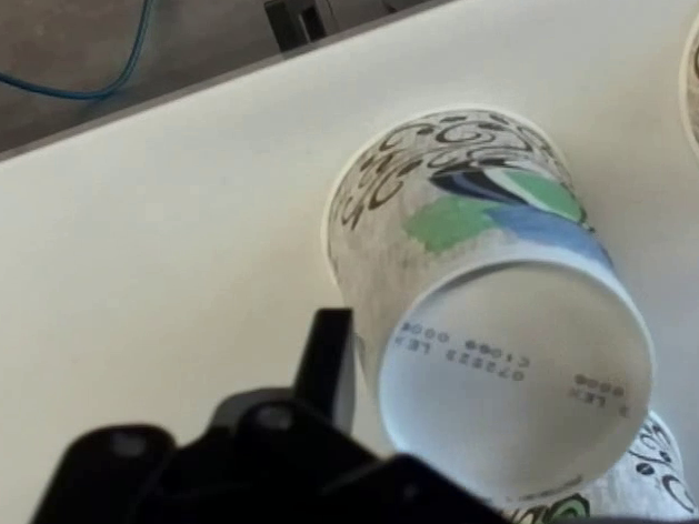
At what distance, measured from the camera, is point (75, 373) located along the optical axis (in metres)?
0.296

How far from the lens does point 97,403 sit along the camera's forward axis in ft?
0.982

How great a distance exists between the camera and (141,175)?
273 mm

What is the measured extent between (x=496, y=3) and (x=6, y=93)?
1.013m

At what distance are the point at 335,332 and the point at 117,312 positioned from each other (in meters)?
0.164

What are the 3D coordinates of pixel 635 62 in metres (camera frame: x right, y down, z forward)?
(0.093, -0.065, 0.258)

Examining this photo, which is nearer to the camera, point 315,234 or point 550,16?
point 550,16

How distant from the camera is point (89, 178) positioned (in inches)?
10.77

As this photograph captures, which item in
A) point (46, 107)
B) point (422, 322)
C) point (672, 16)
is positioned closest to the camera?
point (422, 322)

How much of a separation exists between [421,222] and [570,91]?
0.100 meters

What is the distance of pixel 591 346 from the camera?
0.172 meters

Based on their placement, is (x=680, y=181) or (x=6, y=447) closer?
(x=680, y=181)

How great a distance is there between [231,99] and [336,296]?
0.075 metres

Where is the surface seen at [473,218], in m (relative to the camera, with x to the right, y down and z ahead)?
(0.028, -0.010, 0.181)

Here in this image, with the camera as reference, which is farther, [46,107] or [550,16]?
[46,107]

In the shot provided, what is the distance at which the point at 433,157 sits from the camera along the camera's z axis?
22.6 centimetres

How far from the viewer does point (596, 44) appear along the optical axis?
257 millimetres

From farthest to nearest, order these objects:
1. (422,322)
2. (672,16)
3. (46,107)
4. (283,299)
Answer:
(46,107), (283,299), (672,16), (422,322)

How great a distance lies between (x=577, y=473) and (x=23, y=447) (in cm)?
21.0

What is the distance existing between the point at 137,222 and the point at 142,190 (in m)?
0.011

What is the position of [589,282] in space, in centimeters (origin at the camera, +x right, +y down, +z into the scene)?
(5.0, 0.4, 16.7)

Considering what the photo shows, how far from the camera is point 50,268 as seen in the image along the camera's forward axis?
0.930ft

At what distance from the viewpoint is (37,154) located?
10.70 inches
